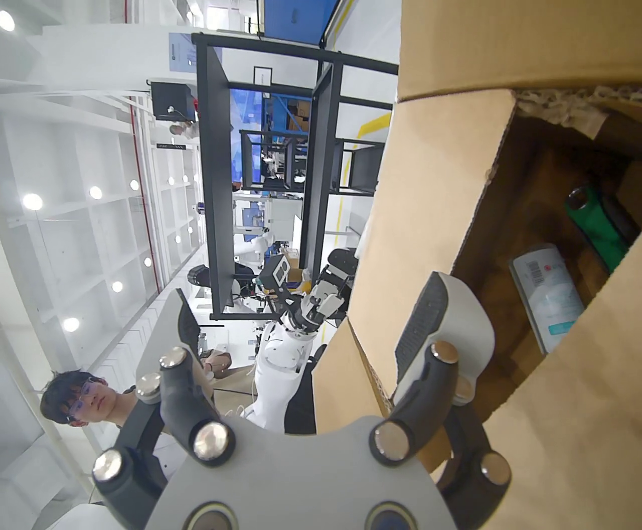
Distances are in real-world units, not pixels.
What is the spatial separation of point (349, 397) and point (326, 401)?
0.06 metres

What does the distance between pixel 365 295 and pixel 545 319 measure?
154mm

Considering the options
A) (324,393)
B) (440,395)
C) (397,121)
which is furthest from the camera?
(324,393)

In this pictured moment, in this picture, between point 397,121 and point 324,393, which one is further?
point 324,393

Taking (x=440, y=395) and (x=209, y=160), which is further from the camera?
(x=209, y=160)

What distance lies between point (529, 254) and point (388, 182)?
13.5 cm

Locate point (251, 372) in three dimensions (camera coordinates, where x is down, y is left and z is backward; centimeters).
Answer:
(42.3, 25.0, -94.1)

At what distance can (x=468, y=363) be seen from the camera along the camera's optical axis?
0.246ft

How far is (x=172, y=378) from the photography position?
0.07 metres

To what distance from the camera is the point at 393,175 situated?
0.692ft

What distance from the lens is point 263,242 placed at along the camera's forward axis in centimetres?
158.5

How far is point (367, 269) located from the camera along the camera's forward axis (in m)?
0.26

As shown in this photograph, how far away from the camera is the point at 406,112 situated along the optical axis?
0.19 m

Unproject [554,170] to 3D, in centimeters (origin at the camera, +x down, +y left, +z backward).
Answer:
(-8.8, -22.4, -20.9)

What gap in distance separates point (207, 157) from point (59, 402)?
88.5 centimetres

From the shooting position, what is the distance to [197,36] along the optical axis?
503mm

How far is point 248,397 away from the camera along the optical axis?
2.873 ft
